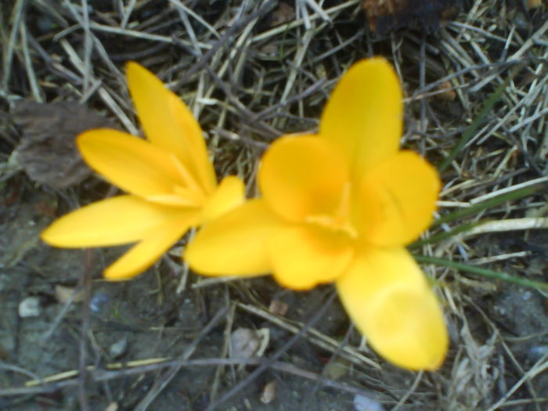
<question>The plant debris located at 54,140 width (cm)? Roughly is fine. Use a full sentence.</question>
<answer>From the image, the width of the plant debris located at 54,140 is estimated at 2 cm.</answer>
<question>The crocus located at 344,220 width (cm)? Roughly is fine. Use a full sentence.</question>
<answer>From the image, the width of the crocus located at 344,220 is estimated at 5 cm.</answer>
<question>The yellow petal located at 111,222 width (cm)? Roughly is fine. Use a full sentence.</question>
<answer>From the image, the width of the yellow petal located at 111,222 is estimated at 1 cm.</answer>
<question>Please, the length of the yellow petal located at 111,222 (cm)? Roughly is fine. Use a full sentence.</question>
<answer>The true length of the yellow petal located at 111,222, not its pixel size, is 3 cm.</answer>
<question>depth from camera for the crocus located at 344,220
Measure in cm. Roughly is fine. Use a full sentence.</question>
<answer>From the viewpoint of this photo, the crocus located at 344,220 is 15 cm away.</answer>
